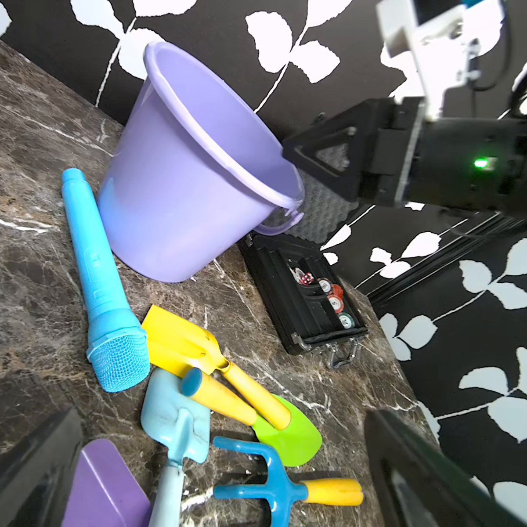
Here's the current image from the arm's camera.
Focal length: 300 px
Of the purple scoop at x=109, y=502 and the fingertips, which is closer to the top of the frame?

the fingertips

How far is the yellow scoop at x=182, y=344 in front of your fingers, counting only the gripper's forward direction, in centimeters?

16.6cm

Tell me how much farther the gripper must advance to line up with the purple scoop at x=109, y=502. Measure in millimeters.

45mm

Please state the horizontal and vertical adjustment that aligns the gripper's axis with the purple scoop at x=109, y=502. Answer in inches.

left 2.9in and down 5.6in

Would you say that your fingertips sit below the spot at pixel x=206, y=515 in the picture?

no

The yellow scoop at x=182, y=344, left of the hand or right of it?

left

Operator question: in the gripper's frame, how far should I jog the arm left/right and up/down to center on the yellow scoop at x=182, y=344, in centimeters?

left 3.8cm and down 12.2cm

